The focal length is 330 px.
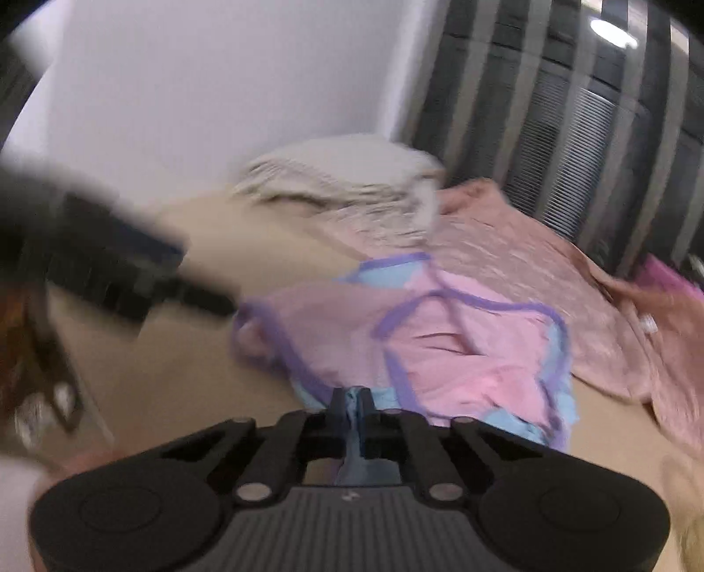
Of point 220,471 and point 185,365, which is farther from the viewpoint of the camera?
point 185,365

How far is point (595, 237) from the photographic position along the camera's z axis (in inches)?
26.62

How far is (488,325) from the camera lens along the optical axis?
0.292 meters

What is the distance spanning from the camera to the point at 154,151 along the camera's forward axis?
15.06 inches

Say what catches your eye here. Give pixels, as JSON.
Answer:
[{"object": "garment", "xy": [440, 339]}]

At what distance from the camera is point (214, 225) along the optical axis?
401 millimetres

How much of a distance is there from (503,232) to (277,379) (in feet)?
2.225

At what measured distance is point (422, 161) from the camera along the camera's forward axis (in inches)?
20.39

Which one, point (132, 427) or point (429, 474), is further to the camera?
point (132, 427)

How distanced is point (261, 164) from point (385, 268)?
321 millimetres

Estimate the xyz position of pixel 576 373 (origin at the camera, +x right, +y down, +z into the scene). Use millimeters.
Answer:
(226, 54, 274)

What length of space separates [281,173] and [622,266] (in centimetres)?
80.8

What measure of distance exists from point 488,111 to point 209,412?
2.976 feet

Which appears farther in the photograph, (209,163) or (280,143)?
(280,143)

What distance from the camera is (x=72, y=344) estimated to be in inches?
6.90

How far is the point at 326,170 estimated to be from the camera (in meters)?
0.467

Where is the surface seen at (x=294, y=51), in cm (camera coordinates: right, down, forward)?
(-11.6, -52.9, 47.7)

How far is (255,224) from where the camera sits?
0.427 m
